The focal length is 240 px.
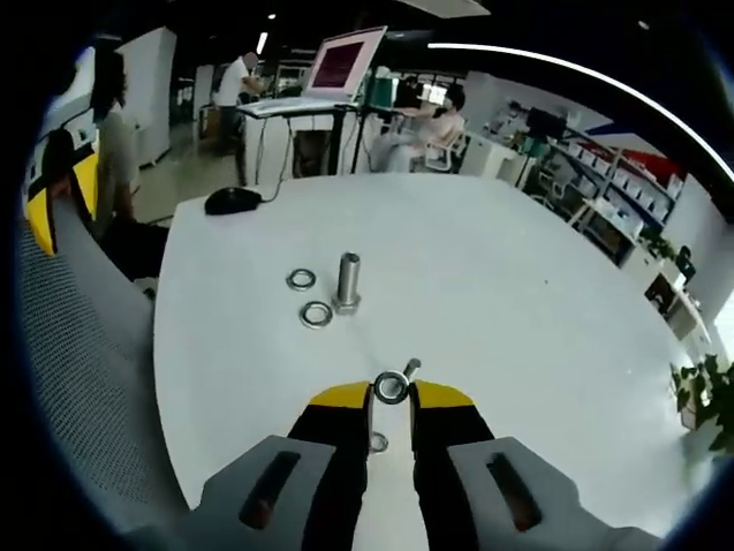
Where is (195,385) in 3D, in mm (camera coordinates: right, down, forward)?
(-159, 100, 166)

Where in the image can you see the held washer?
(392, 387)

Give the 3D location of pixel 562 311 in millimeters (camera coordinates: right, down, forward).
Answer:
(332, 63, 316)

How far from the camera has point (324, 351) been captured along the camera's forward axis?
0.732 feet

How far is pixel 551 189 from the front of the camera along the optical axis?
3.463 m

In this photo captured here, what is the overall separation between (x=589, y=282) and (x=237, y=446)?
2.338 feet

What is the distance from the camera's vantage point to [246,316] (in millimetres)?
235

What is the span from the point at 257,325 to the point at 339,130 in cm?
71.0

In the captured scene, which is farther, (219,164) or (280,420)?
(219,164)

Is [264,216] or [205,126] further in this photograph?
[205,126]

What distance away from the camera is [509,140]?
3.437m

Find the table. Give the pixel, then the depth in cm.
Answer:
(516,299), 32.2 cm

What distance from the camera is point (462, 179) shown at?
753 mm

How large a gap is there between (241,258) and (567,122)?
591.2 centimetres

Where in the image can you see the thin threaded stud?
[409, 369]

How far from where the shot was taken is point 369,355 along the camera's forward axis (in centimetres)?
22.6

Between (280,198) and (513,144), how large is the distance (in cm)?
458.6

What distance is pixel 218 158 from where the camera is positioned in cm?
270.6

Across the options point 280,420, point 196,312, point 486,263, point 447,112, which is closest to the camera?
point 280,420

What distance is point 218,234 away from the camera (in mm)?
330
